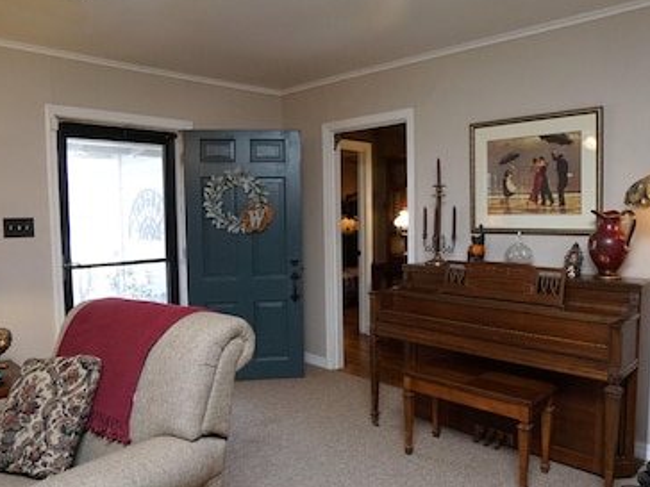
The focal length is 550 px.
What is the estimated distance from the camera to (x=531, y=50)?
3188 mm

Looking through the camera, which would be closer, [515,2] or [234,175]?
[515,2]

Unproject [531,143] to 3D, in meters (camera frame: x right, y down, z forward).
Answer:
(1.25, -0.60, 3.19)

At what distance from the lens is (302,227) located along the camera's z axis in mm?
4779

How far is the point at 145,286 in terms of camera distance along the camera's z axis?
14.5ft

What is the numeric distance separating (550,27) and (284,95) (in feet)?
8.23

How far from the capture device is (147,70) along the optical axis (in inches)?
167

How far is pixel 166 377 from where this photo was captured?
1.88 meters

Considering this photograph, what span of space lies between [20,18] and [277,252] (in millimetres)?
2244

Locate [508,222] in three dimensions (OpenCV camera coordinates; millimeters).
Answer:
(1151, -133, 3329)

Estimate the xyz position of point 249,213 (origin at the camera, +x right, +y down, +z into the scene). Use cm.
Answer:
(-59, -24, 444)

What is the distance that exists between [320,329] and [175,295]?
3.99ft

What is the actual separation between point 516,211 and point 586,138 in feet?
1.93

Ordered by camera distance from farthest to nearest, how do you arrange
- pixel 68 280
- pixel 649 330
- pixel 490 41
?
pixel 68 280 > pixel 490 41 > pixel 649 330

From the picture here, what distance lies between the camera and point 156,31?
3402mm

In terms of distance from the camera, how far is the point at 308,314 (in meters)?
4.85

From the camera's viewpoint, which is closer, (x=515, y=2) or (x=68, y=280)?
(x=515, y=2)

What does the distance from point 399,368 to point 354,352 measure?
1022 mm

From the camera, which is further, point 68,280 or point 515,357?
point 68,280

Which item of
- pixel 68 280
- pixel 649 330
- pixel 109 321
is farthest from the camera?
pixel 68 280

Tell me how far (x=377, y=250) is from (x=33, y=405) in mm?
5059

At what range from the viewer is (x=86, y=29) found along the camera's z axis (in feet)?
11.1

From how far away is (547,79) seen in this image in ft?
10.2
